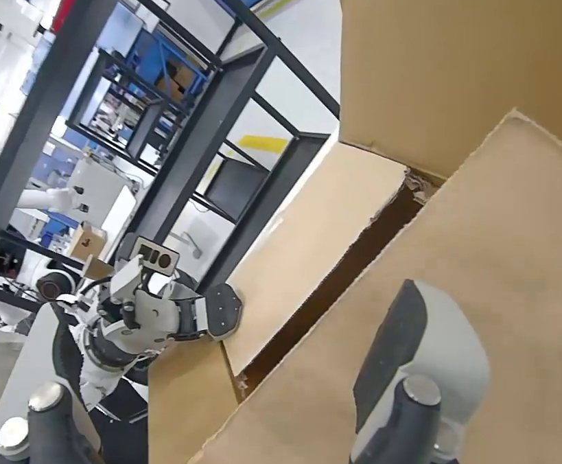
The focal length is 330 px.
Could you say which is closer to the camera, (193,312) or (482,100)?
(482,100)

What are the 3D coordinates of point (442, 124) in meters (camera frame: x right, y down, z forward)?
(0.105, -0.067, 0.234)

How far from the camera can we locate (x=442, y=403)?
0.248 feet

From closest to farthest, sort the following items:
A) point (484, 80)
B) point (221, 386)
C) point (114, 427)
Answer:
point (484, 80) → point (221, 386) → point (114, 427)

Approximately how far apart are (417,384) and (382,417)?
0.035 ft

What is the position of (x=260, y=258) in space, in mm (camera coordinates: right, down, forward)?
(-24, 35, 360)

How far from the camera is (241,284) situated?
363 millimetres

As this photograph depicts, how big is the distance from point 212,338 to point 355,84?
0.28 m

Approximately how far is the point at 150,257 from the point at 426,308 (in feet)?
1.10

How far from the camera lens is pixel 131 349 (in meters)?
0.31

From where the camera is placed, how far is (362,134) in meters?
0.32

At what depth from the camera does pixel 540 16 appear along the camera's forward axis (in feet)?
0.52

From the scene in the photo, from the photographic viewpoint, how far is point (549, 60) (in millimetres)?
162

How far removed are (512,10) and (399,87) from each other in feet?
0.29

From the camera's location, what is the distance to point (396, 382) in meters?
0.07

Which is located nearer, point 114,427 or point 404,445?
point 404,445

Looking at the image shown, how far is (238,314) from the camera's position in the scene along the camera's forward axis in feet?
1.07

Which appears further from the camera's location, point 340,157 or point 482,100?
point 340,157

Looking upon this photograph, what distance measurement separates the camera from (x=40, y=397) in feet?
0.21

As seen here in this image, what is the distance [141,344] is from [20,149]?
491 mm

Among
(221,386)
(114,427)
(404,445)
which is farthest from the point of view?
(114,427)

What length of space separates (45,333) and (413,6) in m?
0.26

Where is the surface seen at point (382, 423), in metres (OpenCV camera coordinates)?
(0.022, 0.042, 0.069)
